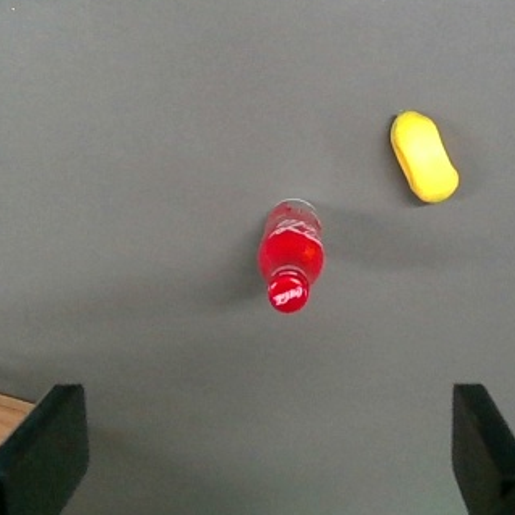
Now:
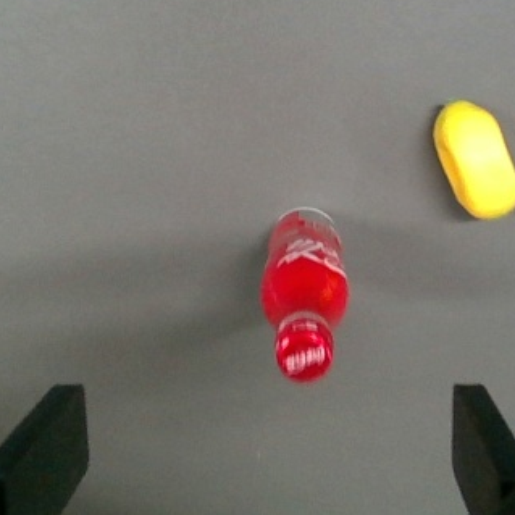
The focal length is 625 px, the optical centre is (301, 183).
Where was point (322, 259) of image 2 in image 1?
[302, 231]
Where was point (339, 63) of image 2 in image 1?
[315, 85]
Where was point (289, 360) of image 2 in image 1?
[277, 297]
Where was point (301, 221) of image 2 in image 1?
[288, 208]
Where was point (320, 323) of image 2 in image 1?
[299, 273]
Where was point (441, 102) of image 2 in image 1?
[395, 113]
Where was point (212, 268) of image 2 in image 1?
[220, 249]
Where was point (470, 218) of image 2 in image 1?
[421, 203]
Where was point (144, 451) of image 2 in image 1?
[170, 399]
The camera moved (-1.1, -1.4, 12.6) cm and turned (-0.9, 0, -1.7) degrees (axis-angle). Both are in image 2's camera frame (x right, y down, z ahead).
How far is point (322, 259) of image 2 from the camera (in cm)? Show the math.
Same point in image 1: (302, 231)
Lens distortion: small
With the camera's turn undone = (302, 231) rotated by (0.9, 0, 1.7) degrees = (301, 221)
Shift in y = 221 - 259 = -38 px
Pixels from centre = 221 - 183 = 38 px
Depth = (focal length × move down - pixels from centre × move ahead) / shift = (625 × (-1.4) - 38 × 12.6) / (-38) = (-875 - 478.8) / (-38) = -1353.8 / (-38) = 35.6 cm
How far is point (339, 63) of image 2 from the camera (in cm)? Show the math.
Same point in image 1: (315, 85)
Lens distortion: small
With the camera's turn undone = (315, 85) rotated by (0.9, 0, 1.7) degrees = (318, 75)
Shift in x = 318 - 339 = -21 px
Pixels from centre = 318 - 301 = 17 px
Depth = (focal length × move right - pixels from centre × move ahead) / shift = (625 × (-1.1) - 17 × 12.6) / (-21) = (-687.5 - 214.2) / (-21) = -901.7 / (-21) = 42.9 cm
